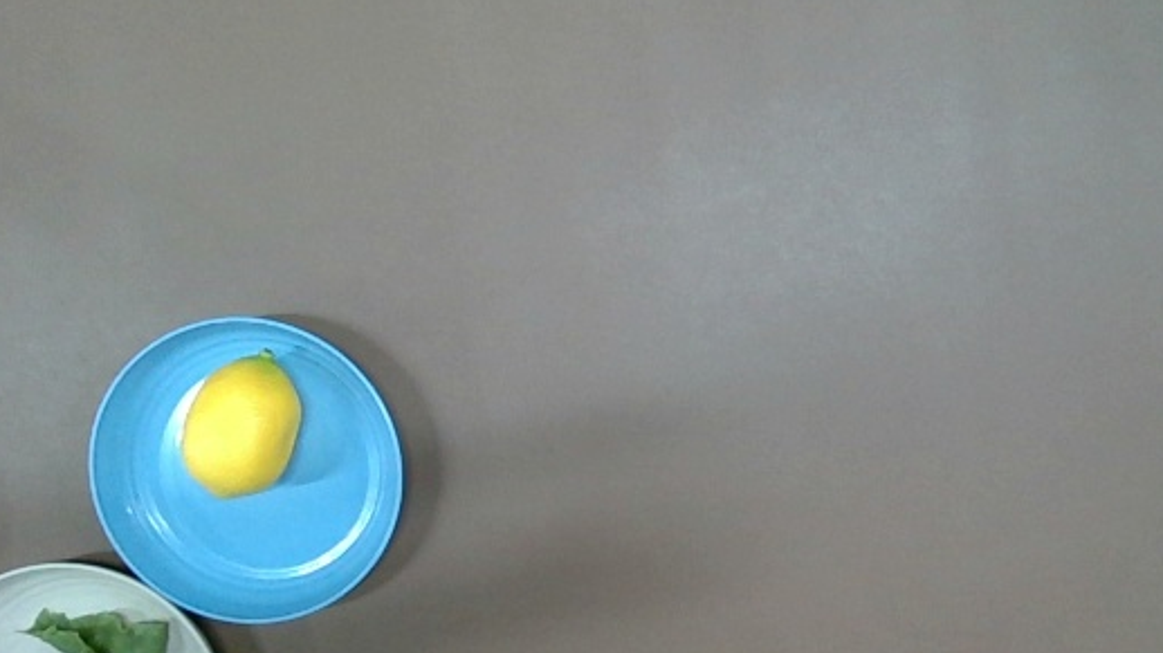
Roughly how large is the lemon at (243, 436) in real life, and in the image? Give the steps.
Actual size ≈ 7.6 cm
Edge pixels: (221, 369), (262, 491)
Size in the image = √((262 - 221)² + (491 - 369)²) = 129 px
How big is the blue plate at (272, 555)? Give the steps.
Actual size ≈ 19.1 cm
Edge pixels: (90, 470), (400, 470)
Size in the image = 400 - 90 = 310 px
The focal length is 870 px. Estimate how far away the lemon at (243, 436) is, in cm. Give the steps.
Depth = focal length · actual size / size in the image = 870 · 7.6 / 129 = 51.3 cm
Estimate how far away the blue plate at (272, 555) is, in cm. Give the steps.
Depth = focal length · actual size / size in the image = 870 · 19.1 / 310 = 53.6 cm
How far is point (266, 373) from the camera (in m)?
0.52
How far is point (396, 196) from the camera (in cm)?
55.1
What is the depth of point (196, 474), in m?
0.51
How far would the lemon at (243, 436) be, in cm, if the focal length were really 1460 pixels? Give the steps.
Depth = focal length · actual size / size in the image = 1460 · 7.6 / 129 = 86.0 cm
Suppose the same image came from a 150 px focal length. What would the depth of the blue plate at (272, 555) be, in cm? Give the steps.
Depth = focal length · actual size / size in the image = 150 · 19.1 / 310 = 9.2 cm
